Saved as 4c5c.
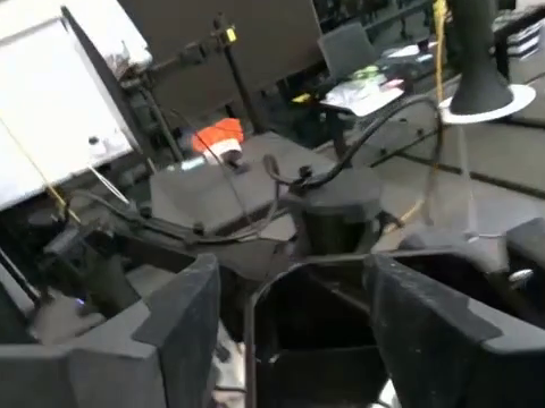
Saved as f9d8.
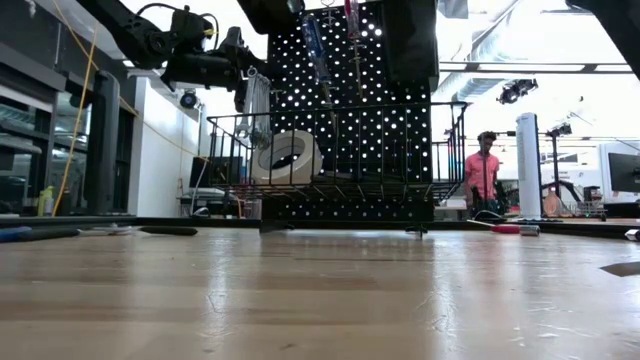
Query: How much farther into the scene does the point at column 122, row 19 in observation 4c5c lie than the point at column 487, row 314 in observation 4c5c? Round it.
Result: ~8 feet
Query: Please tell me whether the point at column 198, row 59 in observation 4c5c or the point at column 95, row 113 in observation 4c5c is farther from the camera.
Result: The point at column 95, row 113 in observation 4c5c
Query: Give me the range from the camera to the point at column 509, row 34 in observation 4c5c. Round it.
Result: ~7 feet
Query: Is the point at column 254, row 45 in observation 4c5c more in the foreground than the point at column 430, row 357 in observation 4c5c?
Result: No
